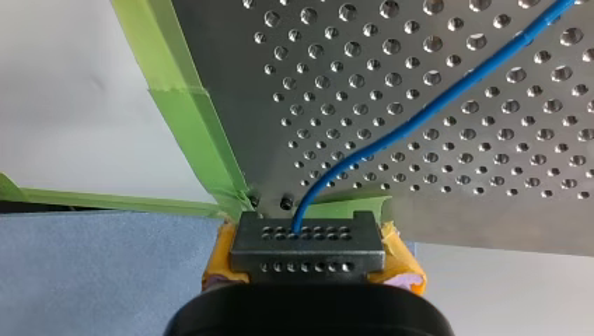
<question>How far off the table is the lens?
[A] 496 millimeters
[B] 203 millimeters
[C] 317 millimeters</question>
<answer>B</answer>
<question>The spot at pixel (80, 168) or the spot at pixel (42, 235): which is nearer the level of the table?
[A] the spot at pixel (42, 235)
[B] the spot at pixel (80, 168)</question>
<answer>B</answer>
